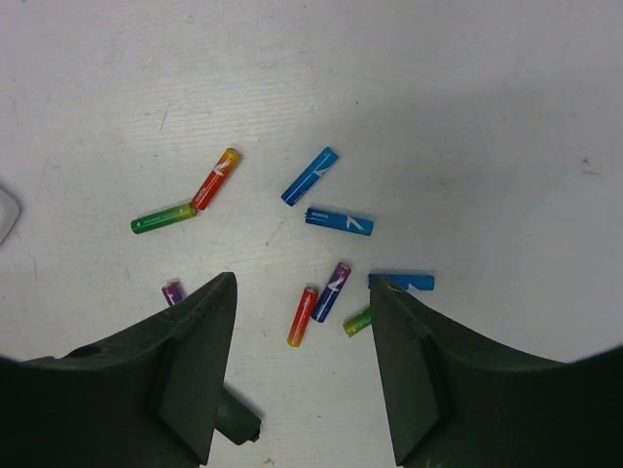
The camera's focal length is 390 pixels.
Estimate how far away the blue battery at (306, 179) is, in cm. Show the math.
Real size ≈ 4.3 cm
Endpoints: (285, 201), (333, 152)
Size in the image = √((333 - 285)² + (201 - 152)²) = 69 px
Distance from the camera = focal length · real size / size in the image = 390 · 4.3 / 69 = 24.3 cm
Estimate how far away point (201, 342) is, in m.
0.100
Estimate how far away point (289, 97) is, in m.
0.231
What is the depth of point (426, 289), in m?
0.251
